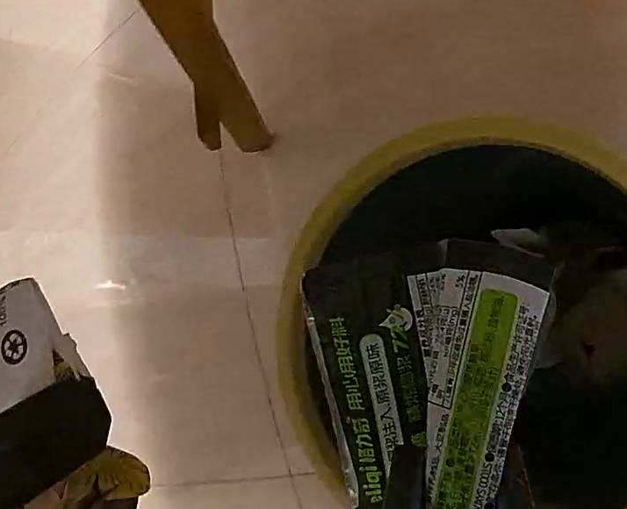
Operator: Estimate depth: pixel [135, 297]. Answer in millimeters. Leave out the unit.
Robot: 750
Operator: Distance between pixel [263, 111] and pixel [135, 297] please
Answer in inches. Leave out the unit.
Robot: 13
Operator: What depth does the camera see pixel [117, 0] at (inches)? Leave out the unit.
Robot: 33
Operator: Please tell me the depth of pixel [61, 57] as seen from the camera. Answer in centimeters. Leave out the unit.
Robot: 93
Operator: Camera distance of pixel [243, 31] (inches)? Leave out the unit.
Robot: 25
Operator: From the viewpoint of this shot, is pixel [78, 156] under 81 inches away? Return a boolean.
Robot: True
